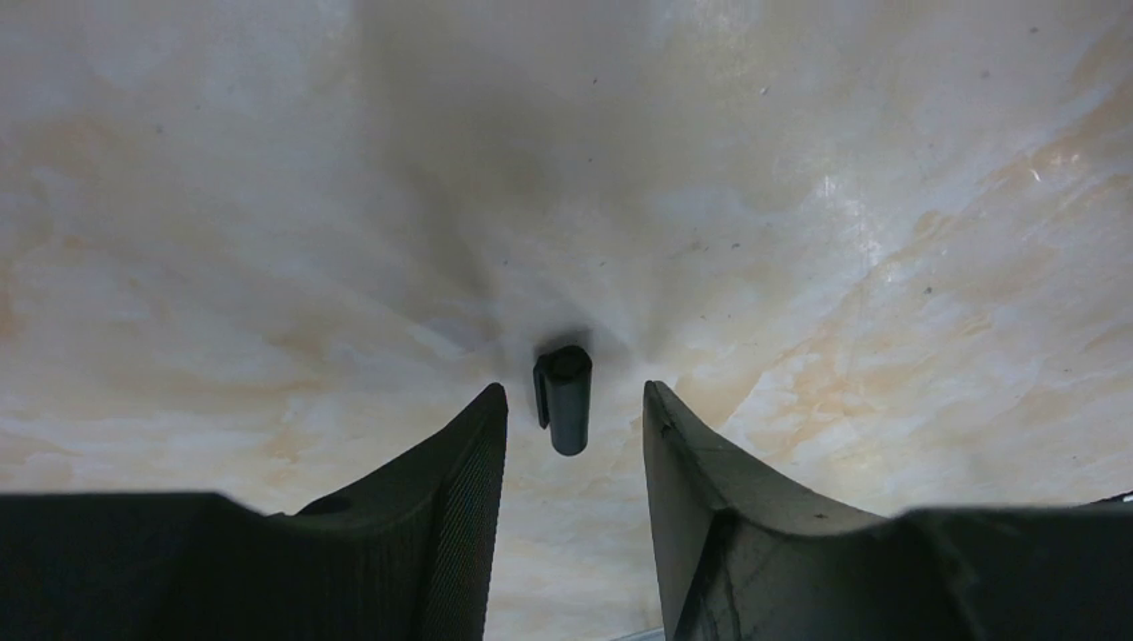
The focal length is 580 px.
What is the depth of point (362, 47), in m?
0.085
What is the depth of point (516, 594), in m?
0.313
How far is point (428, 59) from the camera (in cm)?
8.7
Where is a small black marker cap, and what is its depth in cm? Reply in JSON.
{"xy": [565, 397], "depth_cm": 14.5}
